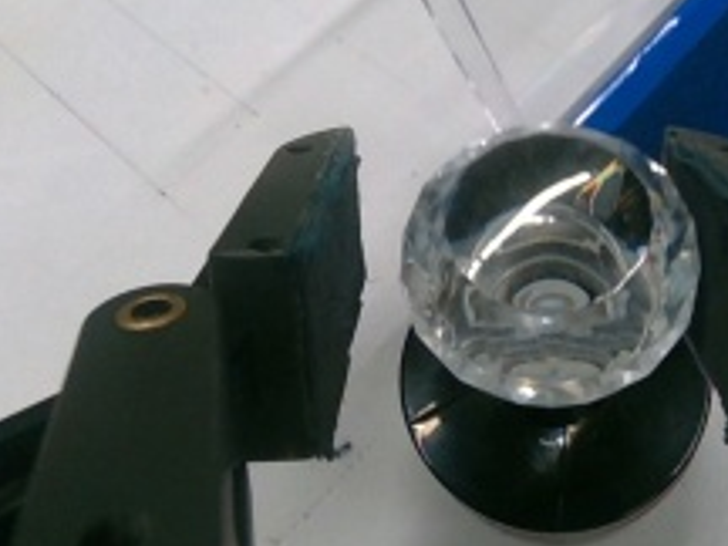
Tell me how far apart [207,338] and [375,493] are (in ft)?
0.251

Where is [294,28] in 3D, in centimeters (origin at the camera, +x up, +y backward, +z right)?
(6.6, -20.0, -1.8)

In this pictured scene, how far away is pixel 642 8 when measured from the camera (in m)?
0.175

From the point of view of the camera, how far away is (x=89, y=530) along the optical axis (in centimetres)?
5.7

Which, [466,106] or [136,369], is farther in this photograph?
[466,106]

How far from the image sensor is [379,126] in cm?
17.9

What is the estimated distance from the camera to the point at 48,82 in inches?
8.39

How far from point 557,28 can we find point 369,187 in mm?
64

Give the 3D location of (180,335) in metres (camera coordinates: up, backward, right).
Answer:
(-0.006, -0.078, -0.018)

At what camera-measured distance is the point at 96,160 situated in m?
0.197

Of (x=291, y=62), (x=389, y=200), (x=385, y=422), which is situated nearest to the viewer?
(x=385, y=422)

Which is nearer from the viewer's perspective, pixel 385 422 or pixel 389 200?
pixel 385 422

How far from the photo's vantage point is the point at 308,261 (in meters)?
0.083

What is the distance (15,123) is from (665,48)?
0.169m

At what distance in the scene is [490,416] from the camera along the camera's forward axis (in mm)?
107

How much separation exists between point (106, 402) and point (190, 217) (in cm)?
11.6

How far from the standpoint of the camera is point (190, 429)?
6.6cm

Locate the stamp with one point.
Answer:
[551, 338]
